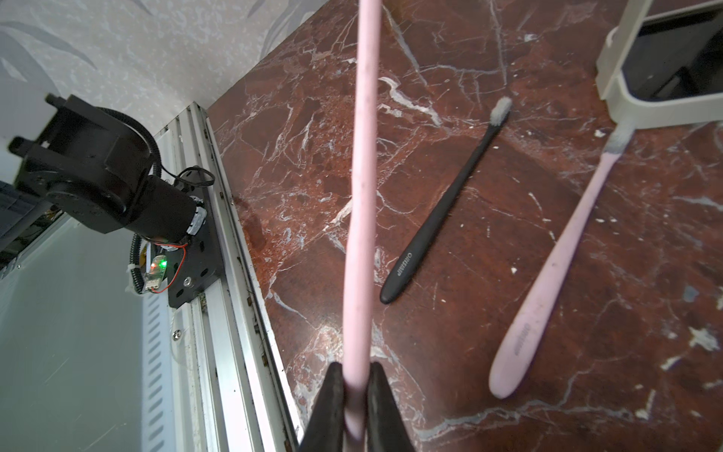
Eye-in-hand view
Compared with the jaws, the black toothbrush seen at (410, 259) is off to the right.
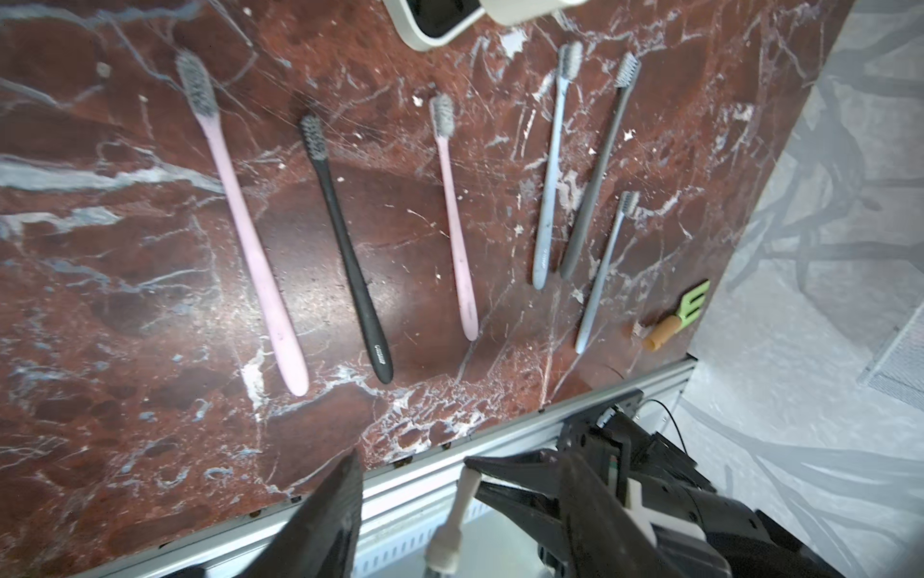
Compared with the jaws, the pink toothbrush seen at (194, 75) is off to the left.
